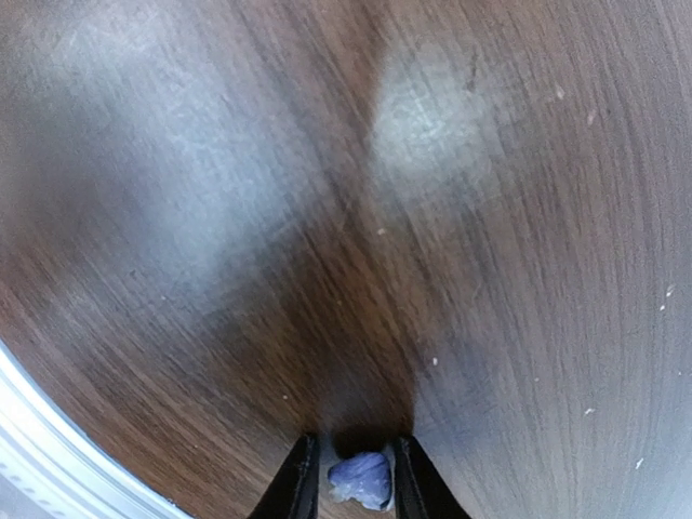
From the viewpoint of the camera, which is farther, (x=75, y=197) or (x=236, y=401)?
(x=236, y=401)

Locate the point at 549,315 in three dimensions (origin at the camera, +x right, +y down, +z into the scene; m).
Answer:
(0.045, 0.013, 0.075)

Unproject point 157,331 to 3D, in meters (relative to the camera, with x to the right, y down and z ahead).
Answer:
(-0.044, 0.017, 0.075)

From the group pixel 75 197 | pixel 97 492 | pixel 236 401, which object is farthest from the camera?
pixel 97 492

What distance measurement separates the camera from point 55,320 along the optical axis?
74 mm

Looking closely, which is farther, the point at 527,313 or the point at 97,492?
the point at 97,492

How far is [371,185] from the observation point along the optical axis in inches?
2.44

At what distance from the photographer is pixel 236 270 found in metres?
0.07

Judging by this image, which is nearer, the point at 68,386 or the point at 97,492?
the point at 68,386

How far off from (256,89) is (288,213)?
0.02m

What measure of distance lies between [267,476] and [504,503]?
92mm

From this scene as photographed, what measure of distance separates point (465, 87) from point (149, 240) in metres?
0.07

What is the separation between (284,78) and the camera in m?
0.05

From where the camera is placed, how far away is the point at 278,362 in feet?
0.26

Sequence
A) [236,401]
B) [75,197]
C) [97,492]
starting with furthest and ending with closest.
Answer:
[97,492], [236,401], [75,197]

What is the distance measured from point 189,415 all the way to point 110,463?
0.193 ft

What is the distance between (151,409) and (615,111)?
0.13 meters

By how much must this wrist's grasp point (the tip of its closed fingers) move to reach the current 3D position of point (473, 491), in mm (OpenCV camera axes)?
(41, 28, 15)

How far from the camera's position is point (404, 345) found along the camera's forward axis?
76 mm

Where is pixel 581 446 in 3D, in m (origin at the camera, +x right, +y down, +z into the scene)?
(0.081, 0.067, 0.100)

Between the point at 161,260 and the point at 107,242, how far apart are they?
1.4 centimetres

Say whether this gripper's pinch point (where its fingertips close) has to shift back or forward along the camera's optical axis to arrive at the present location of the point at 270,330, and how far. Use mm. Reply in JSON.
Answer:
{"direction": "back", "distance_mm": 18}

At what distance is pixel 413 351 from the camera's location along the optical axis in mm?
77

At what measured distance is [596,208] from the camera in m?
0.06

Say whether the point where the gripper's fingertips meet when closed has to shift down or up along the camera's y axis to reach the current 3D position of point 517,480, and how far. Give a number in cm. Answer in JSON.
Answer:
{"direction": "down", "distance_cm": 2.6}

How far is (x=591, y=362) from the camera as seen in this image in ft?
0.27

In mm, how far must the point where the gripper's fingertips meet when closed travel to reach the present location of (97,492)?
130
